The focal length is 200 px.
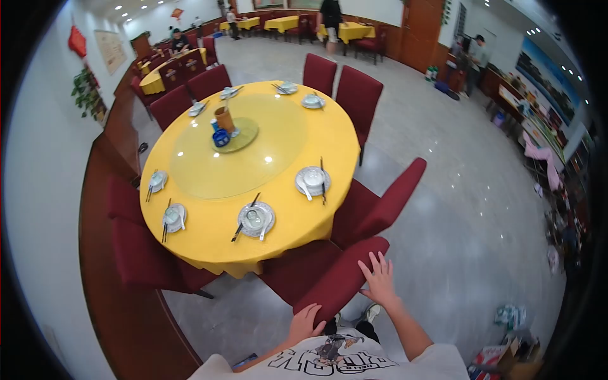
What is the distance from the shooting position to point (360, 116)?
1.491m

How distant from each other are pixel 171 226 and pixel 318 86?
5.230 feet

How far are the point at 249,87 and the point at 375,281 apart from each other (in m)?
1.770

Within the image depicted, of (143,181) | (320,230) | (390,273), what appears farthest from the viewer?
(143,181)

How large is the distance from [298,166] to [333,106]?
587mm

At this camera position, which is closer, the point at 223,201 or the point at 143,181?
the point at 223,201

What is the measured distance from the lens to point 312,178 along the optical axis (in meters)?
0.950

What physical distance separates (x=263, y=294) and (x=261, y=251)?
0.782 m

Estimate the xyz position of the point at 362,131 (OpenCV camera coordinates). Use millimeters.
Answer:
(481, -463, 1550)

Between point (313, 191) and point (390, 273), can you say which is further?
point (313, 191)

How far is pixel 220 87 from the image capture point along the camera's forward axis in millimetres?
1707

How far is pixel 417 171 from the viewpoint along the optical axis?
76.3 centimetres

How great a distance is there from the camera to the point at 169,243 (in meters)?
0.808

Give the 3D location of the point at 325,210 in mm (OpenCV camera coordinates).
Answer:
(92, 109, 891)

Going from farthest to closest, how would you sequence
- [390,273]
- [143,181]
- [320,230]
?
[143,181] → [320,230] → [390,273]

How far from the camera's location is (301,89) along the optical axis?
1.495m

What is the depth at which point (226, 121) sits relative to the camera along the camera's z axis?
1.161 meters

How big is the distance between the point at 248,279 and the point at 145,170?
119.1cm

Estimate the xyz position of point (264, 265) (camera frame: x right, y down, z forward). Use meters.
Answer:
(-0.232, 0.443, 1.023)

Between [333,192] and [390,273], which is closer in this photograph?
[390,273]

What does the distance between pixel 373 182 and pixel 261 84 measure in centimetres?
156.3

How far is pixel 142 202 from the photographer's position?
0.949 metres

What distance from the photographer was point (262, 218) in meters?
0.840
